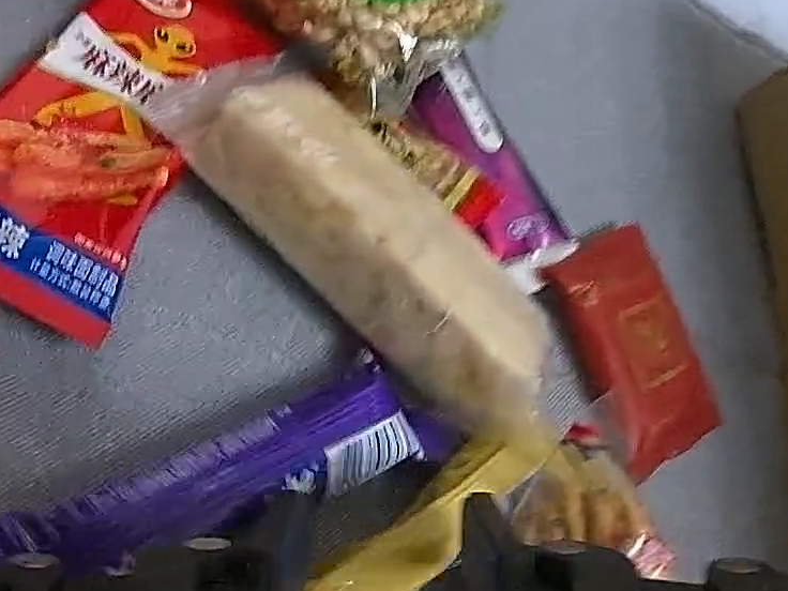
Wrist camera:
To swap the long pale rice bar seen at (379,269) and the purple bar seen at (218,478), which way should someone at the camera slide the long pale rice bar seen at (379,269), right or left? left
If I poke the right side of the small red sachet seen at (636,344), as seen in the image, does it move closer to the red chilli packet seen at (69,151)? yes
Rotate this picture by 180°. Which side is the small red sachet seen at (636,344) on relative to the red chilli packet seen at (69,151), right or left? left
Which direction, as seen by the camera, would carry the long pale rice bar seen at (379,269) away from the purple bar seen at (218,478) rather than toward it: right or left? right
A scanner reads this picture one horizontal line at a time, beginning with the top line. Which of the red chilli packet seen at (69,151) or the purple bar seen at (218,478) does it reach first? the red chilli packet
